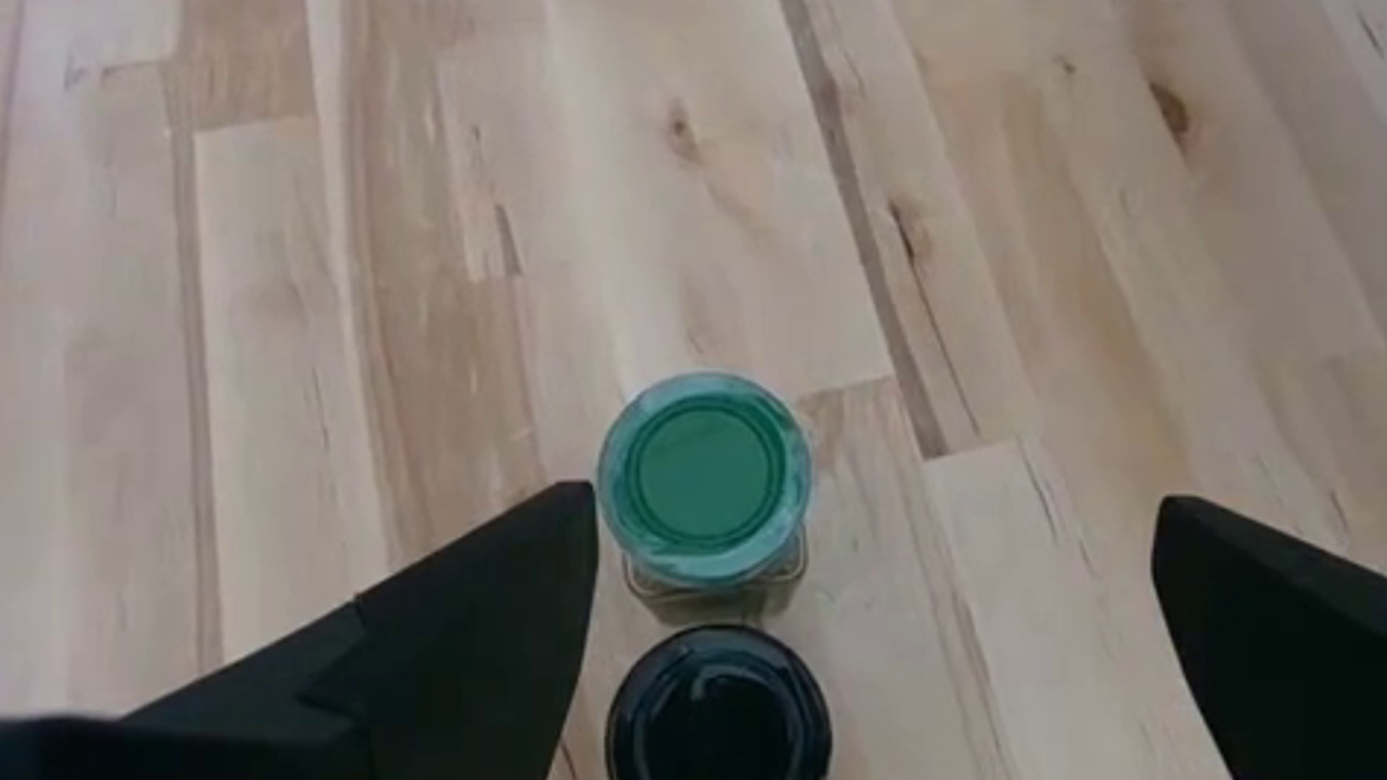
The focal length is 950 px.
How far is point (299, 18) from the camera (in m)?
0.358
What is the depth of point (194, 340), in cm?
31.3
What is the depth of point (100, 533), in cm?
29.0
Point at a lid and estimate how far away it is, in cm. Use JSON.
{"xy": [719, 731], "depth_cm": 18.4}
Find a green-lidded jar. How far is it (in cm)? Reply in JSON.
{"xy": [708, 468], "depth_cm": 19.9}
